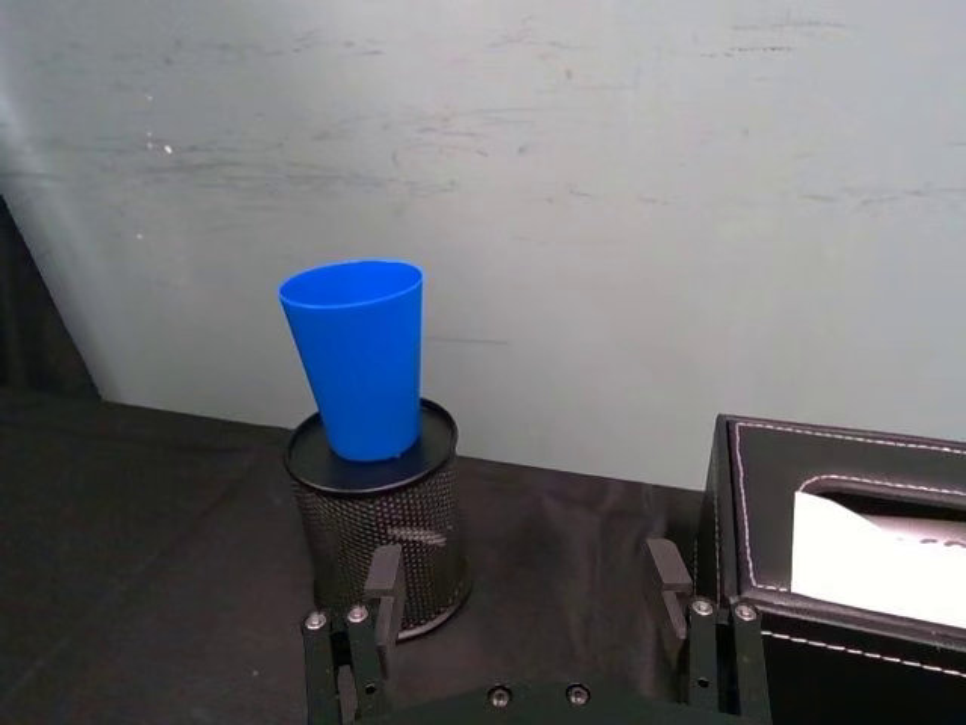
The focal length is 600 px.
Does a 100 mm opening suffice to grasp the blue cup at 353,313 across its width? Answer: yes
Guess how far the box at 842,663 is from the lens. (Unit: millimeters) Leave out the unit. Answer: 194
